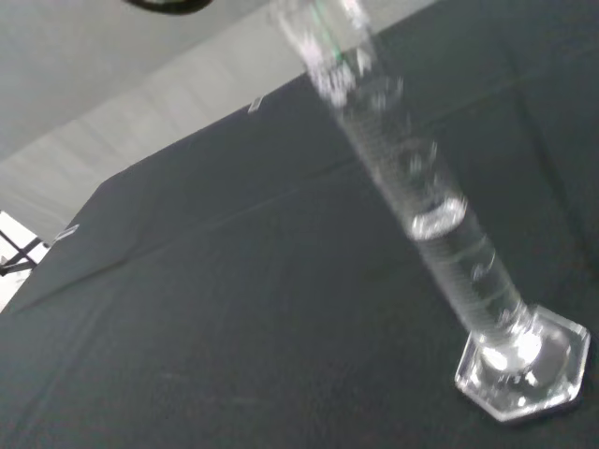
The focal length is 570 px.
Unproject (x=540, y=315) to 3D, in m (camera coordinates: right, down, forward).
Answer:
(0.116, 0.044, 0.280)

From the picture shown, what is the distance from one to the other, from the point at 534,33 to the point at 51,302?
1.982 ft

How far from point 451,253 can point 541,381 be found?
0.263ft

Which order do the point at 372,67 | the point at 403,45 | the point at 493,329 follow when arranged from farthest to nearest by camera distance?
the point at 403,45 > the point at 493,329 > the point at 372,67

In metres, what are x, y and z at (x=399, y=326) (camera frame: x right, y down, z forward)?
(0.057, 0.060, 0.335)

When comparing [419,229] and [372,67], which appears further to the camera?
[419,229]

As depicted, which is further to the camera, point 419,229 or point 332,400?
point 332,400

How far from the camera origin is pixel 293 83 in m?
0.840

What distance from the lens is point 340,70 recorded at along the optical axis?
18.5 centimetres

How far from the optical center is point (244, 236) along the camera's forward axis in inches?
21.28

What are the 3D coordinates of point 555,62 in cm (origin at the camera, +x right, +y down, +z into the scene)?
(20.9, -13.5, 47.6)

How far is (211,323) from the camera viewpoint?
1.490 feet

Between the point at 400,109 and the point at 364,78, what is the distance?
0.060 ft

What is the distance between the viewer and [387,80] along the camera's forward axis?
191mm

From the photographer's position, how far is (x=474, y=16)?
65.2 centimetres

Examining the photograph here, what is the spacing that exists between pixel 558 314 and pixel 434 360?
6.5 centimetres

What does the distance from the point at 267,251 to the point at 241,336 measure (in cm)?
9.8

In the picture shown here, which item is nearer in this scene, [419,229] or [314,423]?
[419,229]

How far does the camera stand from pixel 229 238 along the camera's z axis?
0.557m

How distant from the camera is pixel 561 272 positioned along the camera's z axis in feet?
0.990

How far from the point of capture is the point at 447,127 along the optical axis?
488 mm

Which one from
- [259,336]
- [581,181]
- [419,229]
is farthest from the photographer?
[259,336]

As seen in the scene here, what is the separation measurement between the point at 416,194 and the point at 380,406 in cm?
13.6
